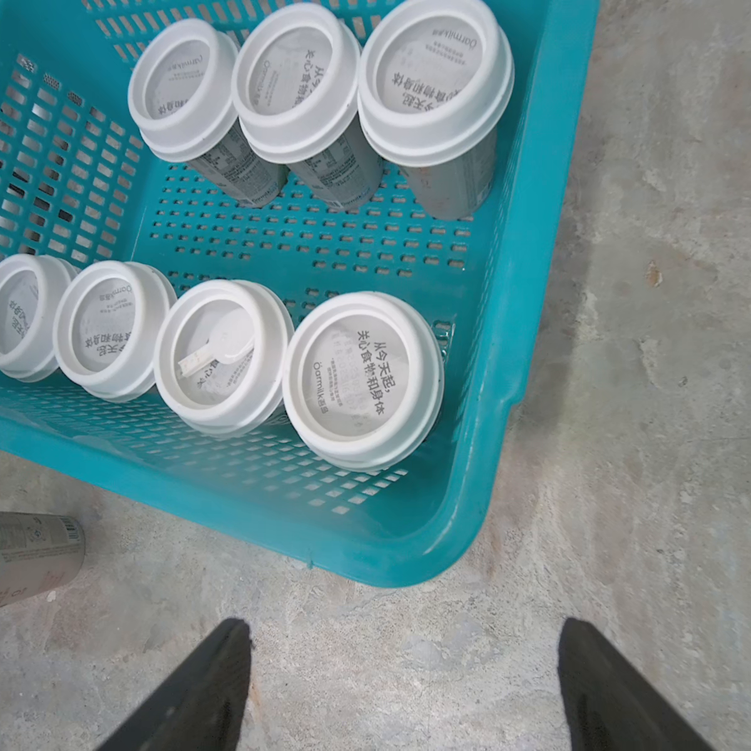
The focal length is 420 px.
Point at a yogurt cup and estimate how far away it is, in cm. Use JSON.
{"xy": [436, 64], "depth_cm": 20.1}
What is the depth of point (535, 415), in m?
0.230
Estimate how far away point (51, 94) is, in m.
0.285
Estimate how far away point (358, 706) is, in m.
0.234
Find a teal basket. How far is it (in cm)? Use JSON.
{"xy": [44, 178], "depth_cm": 28.9}
